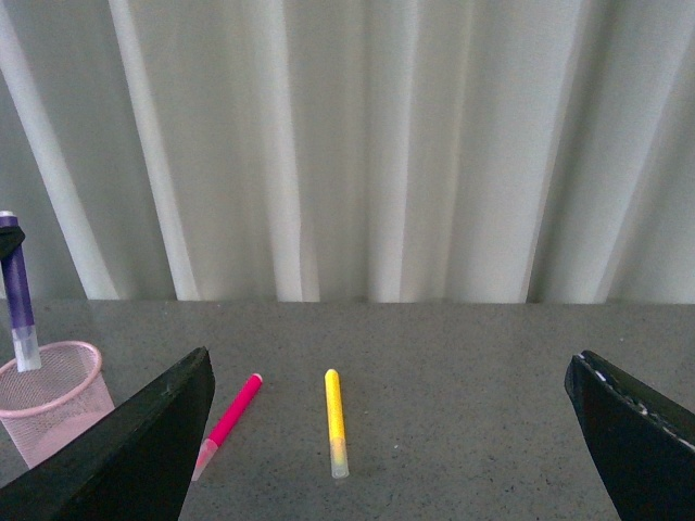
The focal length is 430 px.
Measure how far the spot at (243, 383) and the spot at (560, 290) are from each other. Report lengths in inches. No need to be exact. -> Looks like 19in.
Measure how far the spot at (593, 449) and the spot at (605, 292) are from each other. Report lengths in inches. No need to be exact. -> Looks like 25in.
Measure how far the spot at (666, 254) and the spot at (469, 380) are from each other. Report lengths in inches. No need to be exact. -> Looks like 14in.
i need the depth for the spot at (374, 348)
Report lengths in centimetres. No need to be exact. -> The spot at (374, 348) sits about 55cm away.
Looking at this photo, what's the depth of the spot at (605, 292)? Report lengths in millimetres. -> 633mm or so.
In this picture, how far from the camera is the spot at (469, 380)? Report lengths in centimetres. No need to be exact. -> Roughly 50cm.
